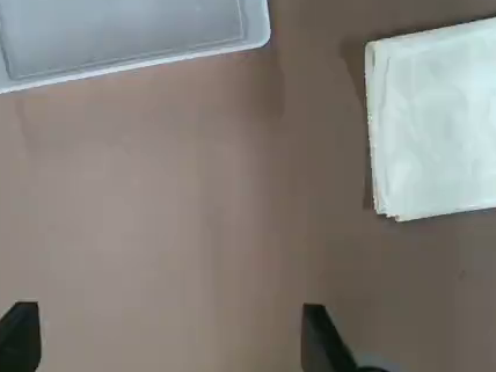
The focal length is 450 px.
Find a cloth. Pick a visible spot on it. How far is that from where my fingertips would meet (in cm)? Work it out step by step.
Where the fingertips would meet: pixel (174, 311), depth ~ 15.6 cm
Cloth: pixel (467, 100), depth ~ 56.1 cm
Forward = object depth - fingertip depth = 56.1 - 15.6 = 40.5 cm
Right of the fingertips ~ 34.7 cm
Down from the fingertips ~ -13.2 cm
Total distance = sqrt(forward**2 + right**2 + down**2) = sqrt(40.5**2 + 34.7**2 + (-13.2)**2) = 54.9 cm
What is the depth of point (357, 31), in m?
0.550
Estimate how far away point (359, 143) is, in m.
0.579
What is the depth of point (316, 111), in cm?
57.0
